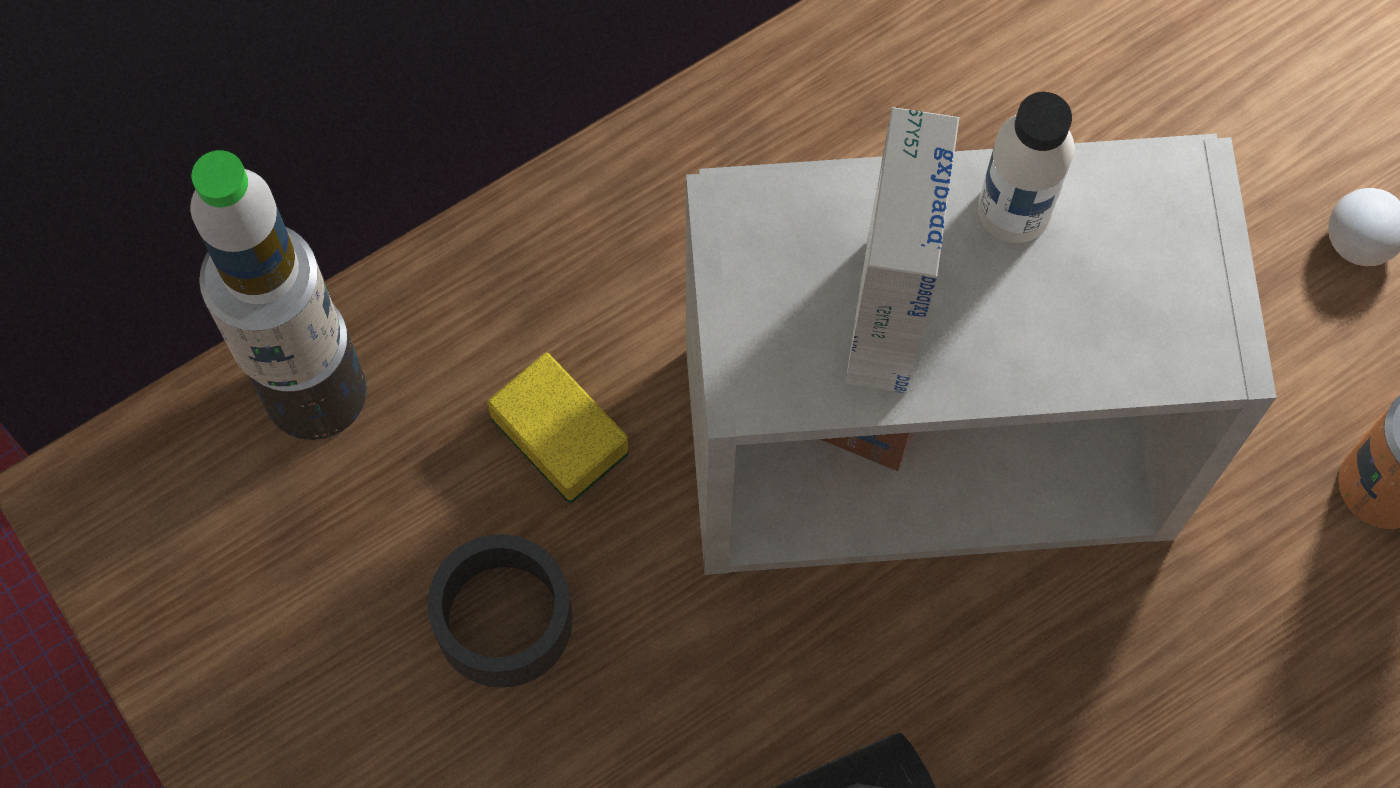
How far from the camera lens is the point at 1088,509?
159.8cm

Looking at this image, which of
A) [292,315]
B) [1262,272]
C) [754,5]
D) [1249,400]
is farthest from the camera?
[754,5]

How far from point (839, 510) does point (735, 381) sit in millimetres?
289

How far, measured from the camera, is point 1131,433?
1617 millimetres

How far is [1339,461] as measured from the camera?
5.341 ft

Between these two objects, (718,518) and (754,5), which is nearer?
(718,518)

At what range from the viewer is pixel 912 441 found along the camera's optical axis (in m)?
1.61

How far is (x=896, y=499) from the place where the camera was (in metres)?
1.60

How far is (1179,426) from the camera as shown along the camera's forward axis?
1501 millimetres

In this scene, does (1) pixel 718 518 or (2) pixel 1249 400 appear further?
(1) pixel 718 518

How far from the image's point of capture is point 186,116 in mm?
1958

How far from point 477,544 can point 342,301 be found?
23.1 centimetres

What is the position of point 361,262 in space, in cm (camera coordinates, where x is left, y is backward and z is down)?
(24.8, -167.6, -9.7)

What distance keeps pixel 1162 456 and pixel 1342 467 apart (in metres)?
0.15

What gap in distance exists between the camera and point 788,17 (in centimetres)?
174.8

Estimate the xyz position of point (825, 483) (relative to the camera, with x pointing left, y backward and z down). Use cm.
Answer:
(-8.8, -160.3, 6.3)

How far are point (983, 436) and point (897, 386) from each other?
309mm
